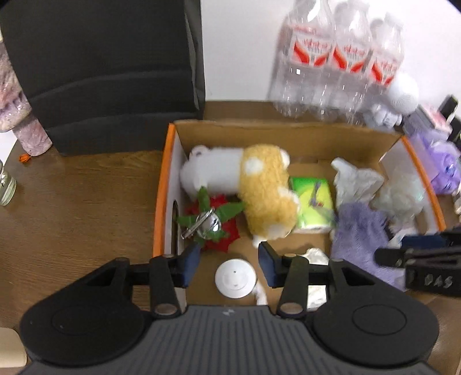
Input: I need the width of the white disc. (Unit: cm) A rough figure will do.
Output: 4 cm.
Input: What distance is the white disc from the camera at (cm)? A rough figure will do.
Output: 20 cm.
